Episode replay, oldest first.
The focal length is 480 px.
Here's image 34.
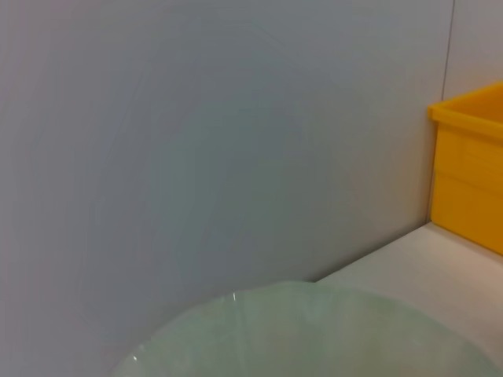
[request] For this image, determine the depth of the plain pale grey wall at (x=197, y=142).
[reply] 29.3 cm.
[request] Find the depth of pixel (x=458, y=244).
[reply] 43.6 cm.
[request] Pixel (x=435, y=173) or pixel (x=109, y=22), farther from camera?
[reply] Pixel (x=435, y=173).
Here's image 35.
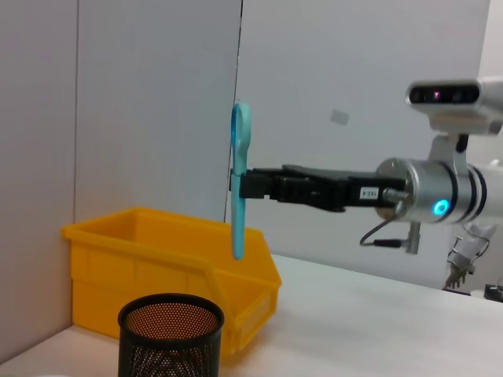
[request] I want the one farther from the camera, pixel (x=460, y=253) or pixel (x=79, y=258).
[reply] Pixel (x=460, y=253).
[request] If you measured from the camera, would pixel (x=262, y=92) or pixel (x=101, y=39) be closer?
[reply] Pixel (x=101, y=39).
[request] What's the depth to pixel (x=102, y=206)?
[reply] 58.6 cm.
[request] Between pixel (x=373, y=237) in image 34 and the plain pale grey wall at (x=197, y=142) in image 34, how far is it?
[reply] 21.5 cm.
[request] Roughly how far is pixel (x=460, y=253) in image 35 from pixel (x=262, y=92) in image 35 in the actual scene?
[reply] 135.4 cm.
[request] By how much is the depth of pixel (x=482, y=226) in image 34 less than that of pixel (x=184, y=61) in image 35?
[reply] 28.5 cm.
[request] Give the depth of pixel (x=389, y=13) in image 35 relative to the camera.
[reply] 76.7 cm.
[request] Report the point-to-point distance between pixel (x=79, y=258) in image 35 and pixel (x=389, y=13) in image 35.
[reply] 59.3 cm.
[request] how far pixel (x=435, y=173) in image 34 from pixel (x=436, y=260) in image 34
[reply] 7.9 cm.
